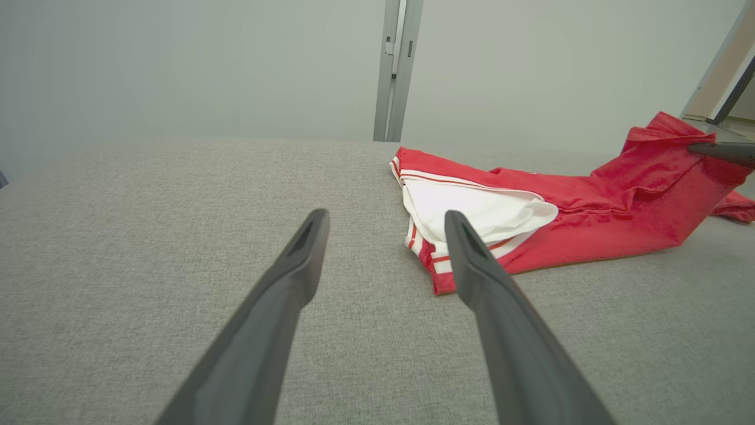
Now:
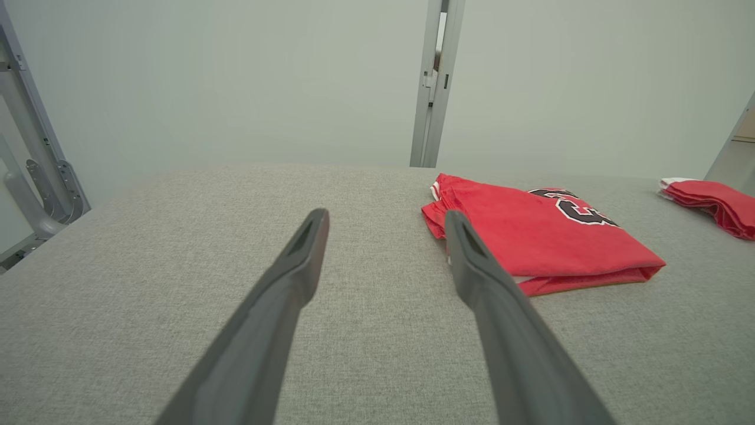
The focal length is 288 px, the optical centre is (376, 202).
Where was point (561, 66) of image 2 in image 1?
[527, 37]
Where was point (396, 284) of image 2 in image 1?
[345, 273]
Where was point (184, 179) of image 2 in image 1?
[104, 156]
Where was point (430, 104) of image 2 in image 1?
[394, 76]
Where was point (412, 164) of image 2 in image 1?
[375, 138]
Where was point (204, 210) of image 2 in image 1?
[124, 192]
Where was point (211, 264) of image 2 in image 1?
[125, 258]
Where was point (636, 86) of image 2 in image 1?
[598, 60]
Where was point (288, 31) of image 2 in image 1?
out of view
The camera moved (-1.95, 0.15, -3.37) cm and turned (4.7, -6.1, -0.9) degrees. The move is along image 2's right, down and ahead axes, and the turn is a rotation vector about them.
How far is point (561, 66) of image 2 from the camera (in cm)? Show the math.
Same point in image 1: (527, 37)
Lens distortion: small
Corrected for the turn = (527, 37) rotated by (-4.7, 6.1, 0.9) degrees = (563, 60)
Parallax in y = 60 - 66 = -6 px, too small to triangulate
Estimated depth ≈ 73.7 cm
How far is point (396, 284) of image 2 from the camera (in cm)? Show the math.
Same point in image 1: (345, 273)
Lens distortion: small
Corrected for the turn = (345, 273) rotated by (-4.7, 6.1, 0.9) degrees = (374, 298)
Parallax in x = 374 - 396 = -22 px
Pixels from centre = 374 - 376 = -2 px
Depth = (focal length * move right - pixels from centre * move ahead) / parallax = (288 * (-1.95) - (-2) * (-3.37)) / (-22) = (-561.6 - 6.74) / (-22) = -568.34 / (-22) = 25.8 cm
